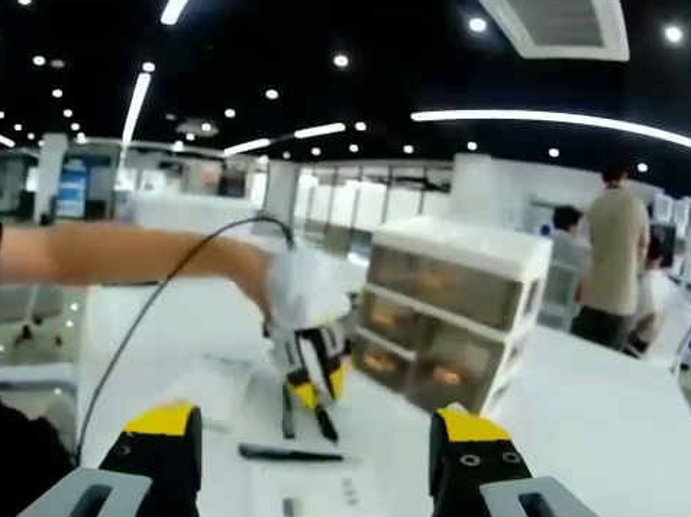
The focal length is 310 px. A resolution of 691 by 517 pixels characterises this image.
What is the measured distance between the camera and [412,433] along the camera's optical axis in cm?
31.8

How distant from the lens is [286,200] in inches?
193.03

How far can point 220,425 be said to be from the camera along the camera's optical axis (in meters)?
0.28

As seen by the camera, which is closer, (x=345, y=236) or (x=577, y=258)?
(x=577, y=258)

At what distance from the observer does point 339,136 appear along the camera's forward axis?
16.069ft

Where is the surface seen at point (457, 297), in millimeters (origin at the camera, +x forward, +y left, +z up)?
(335, -128, -44)

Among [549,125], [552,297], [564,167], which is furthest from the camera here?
[564,167]

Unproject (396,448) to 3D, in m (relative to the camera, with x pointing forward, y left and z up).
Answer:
(0.289, -0.060, -0.207)

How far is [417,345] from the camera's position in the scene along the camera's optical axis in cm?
37.3

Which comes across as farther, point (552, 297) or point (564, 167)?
point (564, 167)

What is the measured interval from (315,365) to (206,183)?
514.6 cm

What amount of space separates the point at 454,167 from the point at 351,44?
3.11 meters

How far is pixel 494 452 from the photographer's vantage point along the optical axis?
6.8 centimetres

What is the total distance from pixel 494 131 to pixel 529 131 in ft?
1.85

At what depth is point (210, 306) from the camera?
0.63m

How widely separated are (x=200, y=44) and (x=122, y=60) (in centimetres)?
115.9

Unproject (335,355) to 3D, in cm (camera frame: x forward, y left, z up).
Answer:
(34.5, 1.1, -11.3)

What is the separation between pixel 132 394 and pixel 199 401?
0.09 m

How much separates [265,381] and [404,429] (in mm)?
195

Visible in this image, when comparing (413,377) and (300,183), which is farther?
(300,183)

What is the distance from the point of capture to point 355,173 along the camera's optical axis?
501.8cm

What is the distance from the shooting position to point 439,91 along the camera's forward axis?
125.96 inches

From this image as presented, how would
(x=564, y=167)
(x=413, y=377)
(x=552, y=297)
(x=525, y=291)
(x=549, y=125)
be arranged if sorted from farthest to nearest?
1. (x=564, y=167)
2. (x=549, y=125)
3. (x=552, y=297)
4. (x=413, y=377)
5. (x=525, y=291)
